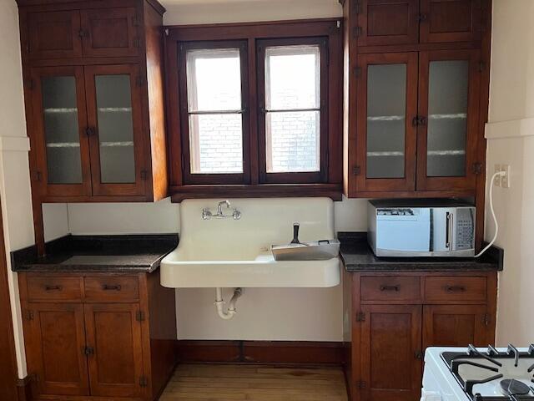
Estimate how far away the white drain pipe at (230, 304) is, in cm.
266.4
